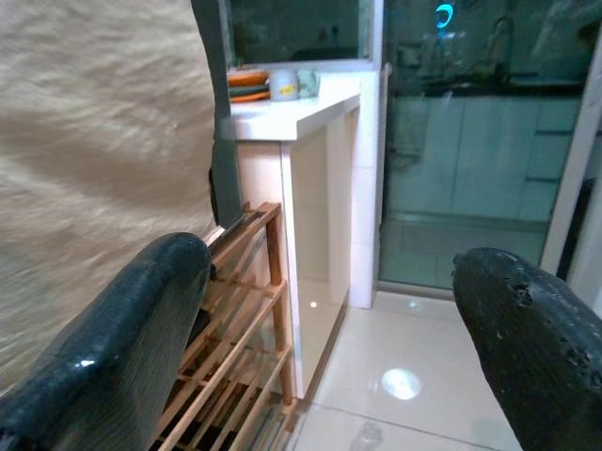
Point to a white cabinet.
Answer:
(310, 188)

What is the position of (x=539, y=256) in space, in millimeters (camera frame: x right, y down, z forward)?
(835, 128, 1317)

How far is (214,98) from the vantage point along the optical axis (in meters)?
0.51

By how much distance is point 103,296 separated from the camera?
0.219 feet

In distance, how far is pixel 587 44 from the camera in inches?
41.19

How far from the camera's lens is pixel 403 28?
3.792 feet

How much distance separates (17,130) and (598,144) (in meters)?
1.35

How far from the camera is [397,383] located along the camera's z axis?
3.550 feet

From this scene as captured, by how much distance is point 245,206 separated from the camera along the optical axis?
75.3 centimetres

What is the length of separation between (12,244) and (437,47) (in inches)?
47.82

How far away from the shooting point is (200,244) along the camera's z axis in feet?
0.32

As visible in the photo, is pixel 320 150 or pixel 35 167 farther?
pixel 320 150

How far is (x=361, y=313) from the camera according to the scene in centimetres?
136.9

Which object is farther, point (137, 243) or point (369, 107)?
point (369, 107)

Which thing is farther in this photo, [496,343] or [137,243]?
[137,243]

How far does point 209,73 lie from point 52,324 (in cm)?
32.3

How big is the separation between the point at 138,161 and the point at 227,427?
0.56 m

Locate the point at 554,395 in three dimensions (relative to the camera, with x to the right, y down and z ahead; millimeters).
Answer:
(43, 30, 64)
